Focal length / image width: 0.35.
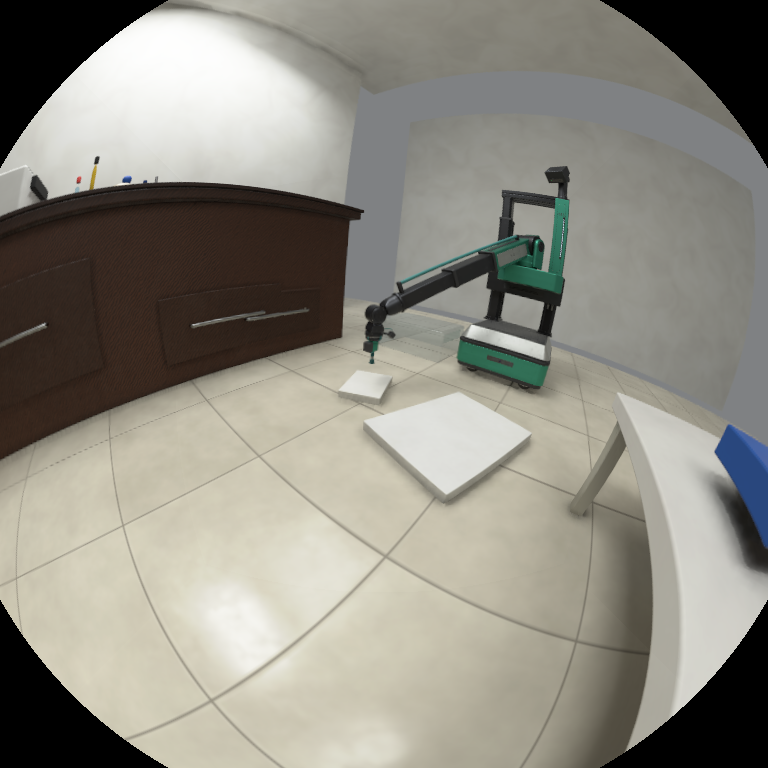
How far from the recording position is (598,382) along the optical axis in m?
1.486

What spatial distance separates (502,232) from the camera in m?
1.320

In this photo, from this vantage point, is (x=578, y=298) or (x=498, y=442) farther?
(x=578, y=298)

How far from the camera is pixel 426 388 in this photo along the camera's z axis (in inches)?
44.33

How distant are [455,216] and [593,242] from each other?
69.60 inches

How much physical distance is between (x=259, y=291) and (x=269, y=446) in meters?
0.802

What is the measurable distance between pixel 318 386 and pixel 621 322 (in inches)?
126.29

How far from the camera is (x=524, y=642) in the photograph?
245 mm

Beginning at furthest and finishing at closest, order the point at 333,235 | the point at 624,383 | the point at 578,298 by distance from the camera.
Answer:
the point at 578,298 → the point at 624,383 → the point at 333,235

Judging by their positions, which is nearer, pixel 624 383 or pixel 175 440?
pixel 175 440

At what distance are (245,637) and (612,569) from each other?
738 mm

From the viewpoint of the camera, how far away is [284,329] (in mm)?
1318

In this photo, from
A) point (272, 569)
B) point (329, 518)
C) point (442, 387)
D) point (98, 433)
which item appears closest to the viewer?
point (272, 569)

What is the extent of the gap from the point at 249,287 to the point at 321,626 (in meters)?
1.253

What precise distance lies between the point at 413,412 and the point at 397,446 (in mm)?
195

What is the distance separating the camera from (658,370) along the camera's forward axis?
1.901 meters

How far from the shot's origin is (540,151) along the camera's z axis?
190.9cm

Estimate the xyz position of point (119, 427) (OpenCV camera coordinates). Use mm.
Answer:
(-935, 154, 595)

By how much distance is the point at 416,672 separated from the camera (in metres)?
0.221

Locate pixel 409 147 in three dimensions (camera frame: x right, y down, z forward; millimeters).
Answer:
(377, -3495, 2812)

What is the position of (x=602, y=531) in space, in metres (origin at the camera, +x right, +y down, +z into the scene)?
(0.555, 0.375, 0.437)

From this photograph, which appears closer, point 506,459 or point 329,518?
point 329,518

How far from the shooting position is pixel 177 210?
0.653 meters
